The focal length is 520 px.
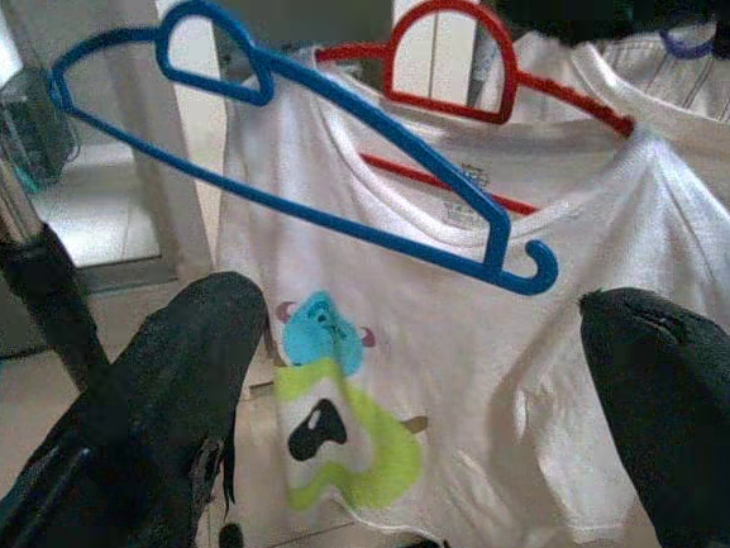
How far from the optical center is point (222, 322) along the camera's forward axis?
8.3 cm

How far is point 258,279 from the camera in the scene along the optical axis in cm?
44.8

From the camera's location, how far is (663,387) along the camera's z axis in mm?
77

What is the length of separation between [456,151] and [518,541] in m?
0.371

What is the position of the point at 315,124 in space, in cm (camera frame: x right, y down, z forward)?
(-3.2, -9.7, 33.1)

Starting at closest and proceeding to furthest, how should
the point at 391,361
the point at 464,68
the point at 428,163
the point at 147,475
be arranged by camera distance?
1. the point at 147,475
2. the point at 428,163
3. the point at 391,361
4. the point at 464,68

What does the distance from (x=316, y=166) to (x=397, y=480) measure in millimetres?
350

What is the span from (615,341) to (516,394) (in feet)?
1.000

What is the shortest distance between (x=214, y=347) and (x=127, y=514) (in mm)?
25

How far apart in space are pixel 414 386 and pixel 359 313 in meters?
0.083

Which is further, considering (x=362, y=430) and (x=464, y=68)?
(x=464, y=68)

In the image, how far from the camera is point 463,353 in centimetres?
39.3

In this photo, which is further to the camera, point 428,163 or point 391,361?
point 391,361

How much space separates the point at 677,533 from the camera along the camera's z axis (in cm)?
7.3

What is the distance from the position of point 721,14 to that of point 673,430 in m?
0.178

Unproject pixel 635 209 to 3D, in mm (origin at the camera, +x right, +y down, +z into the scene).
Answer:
(142, -34, 264)

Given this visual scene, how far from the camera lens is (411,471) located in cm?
51.8

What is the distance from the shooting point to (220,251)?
0.459m

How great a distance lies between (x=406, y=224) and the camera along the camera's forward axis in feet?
1.072

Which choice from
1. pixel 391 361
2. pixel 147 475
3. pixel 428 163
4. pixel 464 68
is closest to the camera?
pixel 147 475

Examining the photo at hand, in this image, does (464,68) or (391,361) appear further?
(464,68)

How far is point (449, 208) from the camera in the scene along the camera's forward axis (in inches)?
13.01

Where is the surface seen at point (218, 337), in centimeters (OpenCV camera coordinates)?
(-2.3, 1.0, 8.2)
